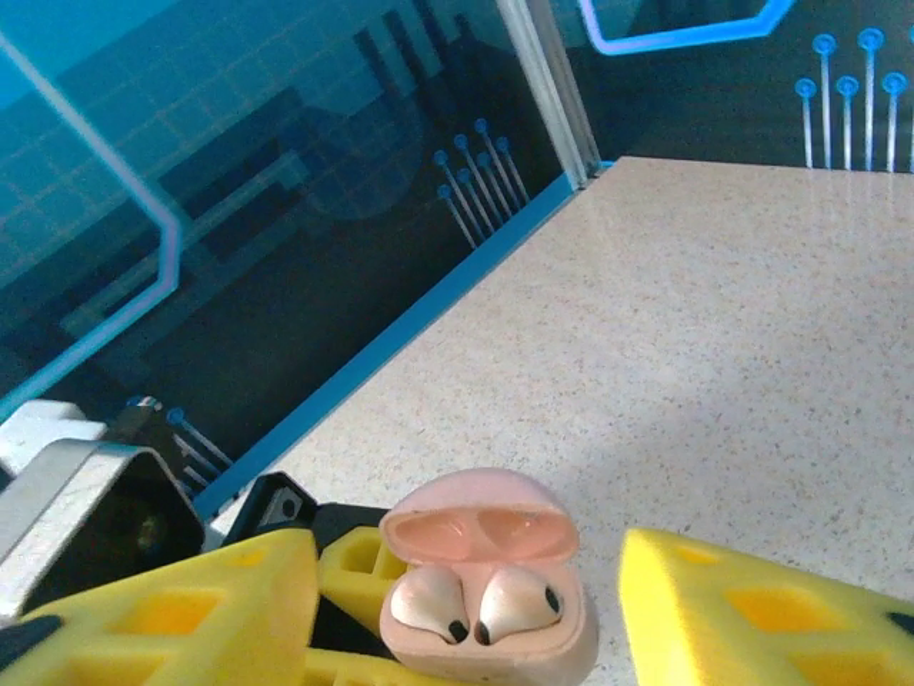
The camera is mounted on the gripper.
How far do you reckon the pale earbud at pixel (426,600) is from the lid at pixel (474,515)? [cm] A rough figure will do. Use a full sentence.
The pale earbud at pixel (426,600) and the lid at pixel (474,515) sit about 2 cm from each other.
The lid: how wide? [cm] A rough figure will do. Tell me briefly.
Edge to edge, the lid spans 2 cm.
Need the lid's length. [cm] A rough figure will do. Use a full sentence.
The estimate for the length of the lid is 4 cm.
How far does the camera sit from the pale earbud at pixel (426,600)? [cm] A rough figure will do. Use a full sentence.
The depth at the pale earbud at pixel (426,600) is 12 cm.
